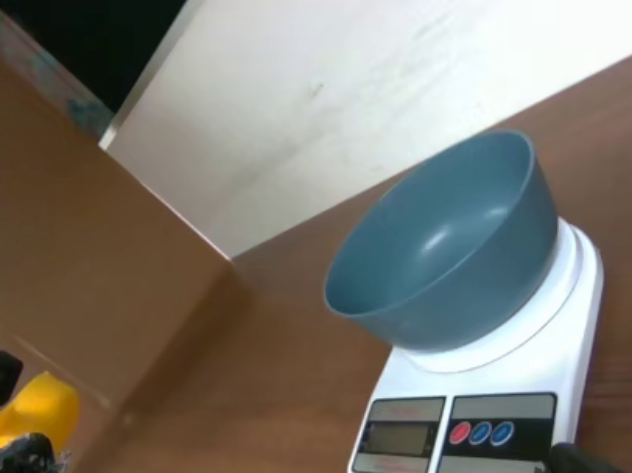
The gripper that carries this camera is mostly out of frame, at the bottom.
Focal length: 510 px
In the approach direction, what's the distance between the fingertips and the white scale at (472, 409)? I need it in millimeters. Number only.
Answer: 172
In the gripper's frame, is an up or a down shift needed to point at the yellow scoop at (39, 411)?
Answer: down
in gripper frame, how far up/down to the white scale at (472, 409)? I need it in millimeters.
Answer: 126 down
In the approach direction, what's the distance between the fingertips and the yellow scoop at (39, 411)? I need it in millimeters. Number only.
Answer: 183
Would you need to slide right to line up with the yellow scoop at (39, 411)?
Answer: No.
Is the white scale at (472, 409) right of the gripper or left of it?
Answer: right
